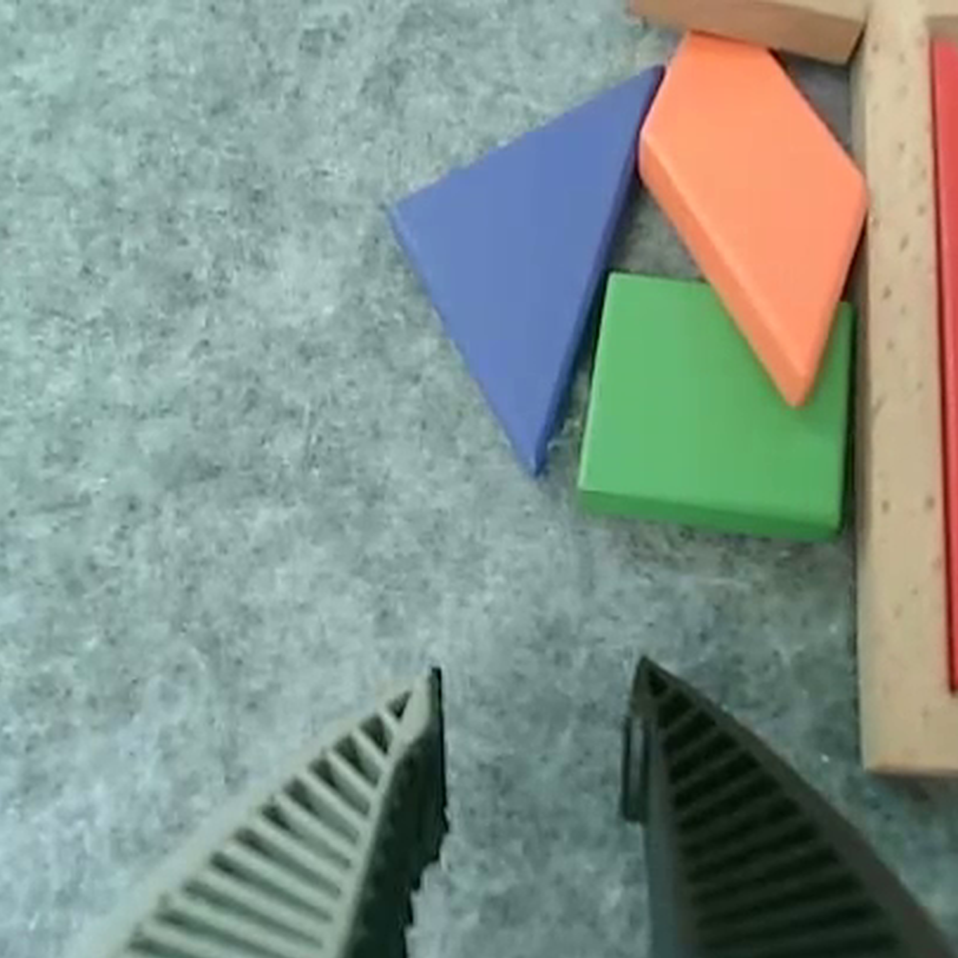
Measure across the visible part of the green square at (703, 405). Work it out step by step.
Real size ≈ 3.4 cm
Edge pixels: (590, 389), (847, 426)
Apparent size = sqrt((847 - 590)^2 + (426 - 389)^2) = 260 px
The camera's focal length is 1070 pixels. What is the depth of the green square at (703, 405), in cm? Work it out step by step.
Depth = focal length * real size / apparent size = 1070 * 3.4 / 260 = 14.0 cm
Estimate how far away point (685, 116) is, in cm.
15.1
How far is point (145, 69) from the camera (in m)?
0.17
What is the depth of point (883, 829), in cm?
13.8
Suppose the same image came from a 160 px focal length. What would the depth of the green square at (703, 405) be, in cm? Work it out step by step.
Depth = focal length * real size / apparent size = 160 * 3.4 / 260 = 2.1 cm
